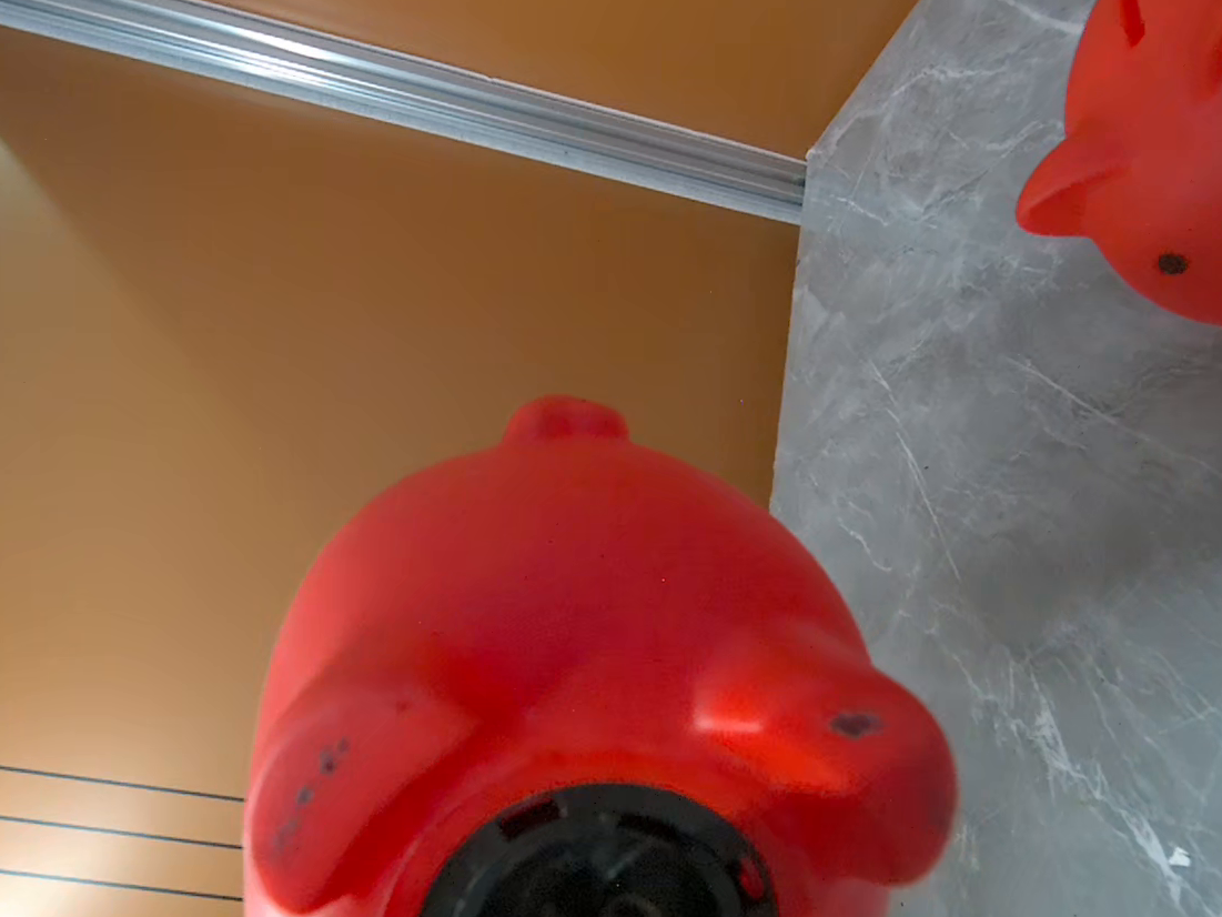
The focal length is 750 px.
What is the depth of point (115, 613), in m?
0.630
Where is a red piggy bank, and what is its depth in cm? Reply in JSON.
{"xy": [575, 654], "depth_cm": 8.0}
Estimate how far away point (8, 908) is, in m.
0.596
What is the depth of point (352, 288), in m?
0.693
